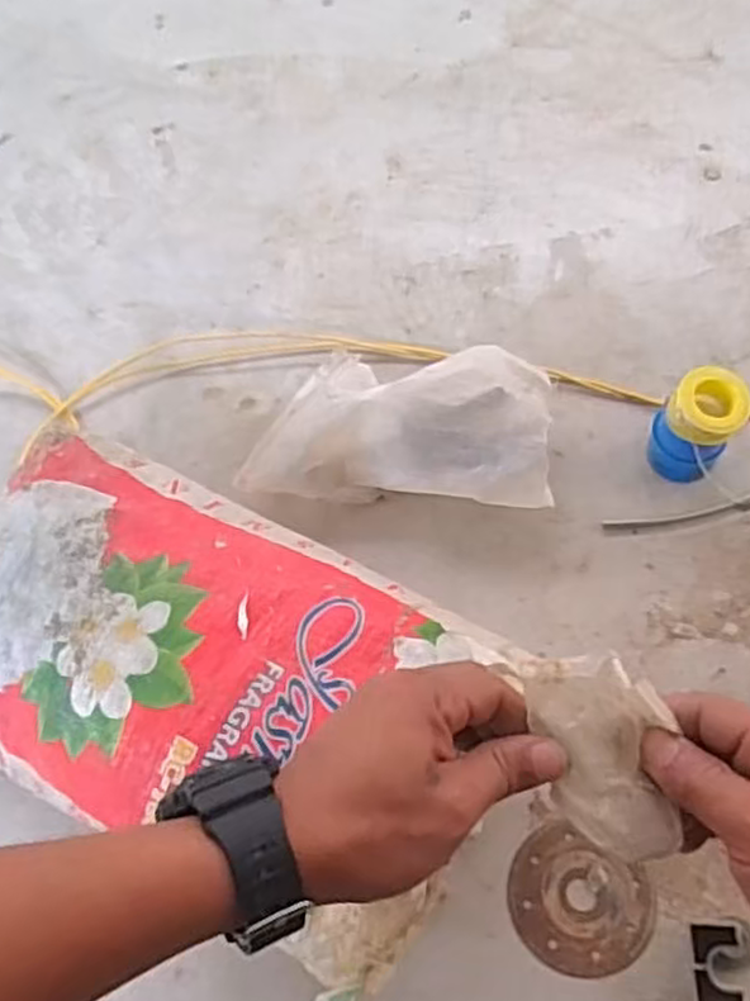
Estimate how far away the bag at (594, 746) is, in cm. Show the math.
Opposite edges: (584, 657), (645, 861)
Actual span ≈ 8.9 cm
Apparent span = √((645 - 584)² + (861 - 657)²) = 213 px
Focal length ≈ 860 px
Distance = focal length · actual span / apparent span = 860 · 8.9 / 213 = 35.9 cm
